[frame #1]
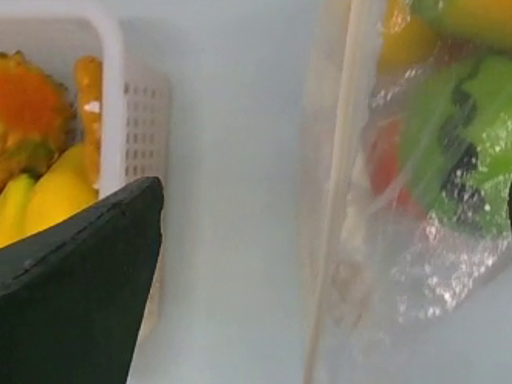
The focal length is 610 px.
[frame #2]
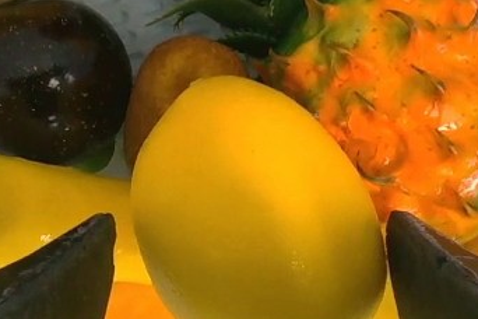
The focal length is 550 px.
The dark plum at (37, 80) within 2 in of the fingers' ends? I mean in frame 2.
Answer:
No
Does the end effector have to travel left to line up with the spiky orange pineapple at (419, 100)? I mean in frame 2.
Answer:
No
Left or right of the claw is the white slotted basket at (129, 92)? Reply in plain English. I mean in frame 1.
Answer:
For the white slotted basket at (129, 92), it's left.
